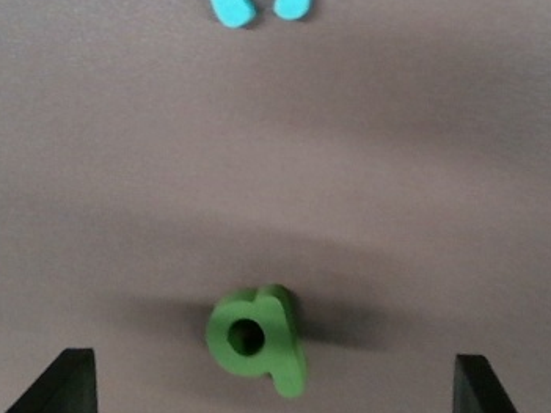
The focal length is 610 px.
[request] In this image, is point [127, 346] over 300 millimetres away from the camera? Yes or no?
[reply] no
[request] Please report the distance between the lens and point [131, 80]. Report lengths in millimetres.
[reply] 165 millimetres
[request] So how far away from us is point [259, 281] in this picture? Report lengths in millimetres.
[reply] 180 millimetres
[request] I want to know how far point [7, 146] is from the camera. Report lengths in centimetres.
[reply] 17.4 centimetres
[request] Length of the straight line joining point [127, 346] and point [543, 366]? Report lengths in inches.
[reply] 4.9 inches
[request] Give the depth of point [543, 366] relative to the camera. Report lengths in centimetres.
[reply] 17.9 centimetres
